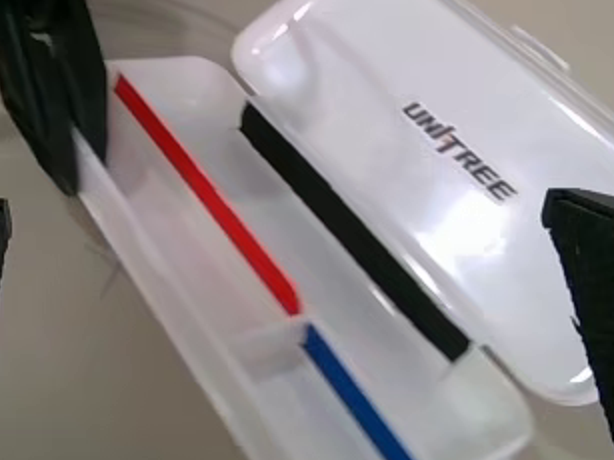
How far does the camera sit from the spot at x=263, y=271?
A) 17.3 cm B) 66.8 cm C) 42.6 cm D) 27.2 cm
-> D)
Can you measure the spot at x=539, y=105 to the tray seen at x=191, y=201?
A) 18.4 cm B) 12.6 cm
-> B)
Checking: how far is the tray seen at x=191, y=201 from my camera right now?
A) 28.7 cm B) 49.9 cm
-> A)
Is the spot at x=371, y=111 less than 20 cm out from the lens?
A) No B) Yes
-> A)
Kindly provide the distance between the spot at x=161, y=127 and the spot at x=345, y=205.
A) 7.7 cm B) 3.8 cm C) 1.9 cm D) 15.6 cm
-> A)
How far is the spot at x=477, y=209 from where the picture was taken?
A) 113.7 cm B) 55.4 cm C) 13.2 cm D) 27.0 cm
-> D)
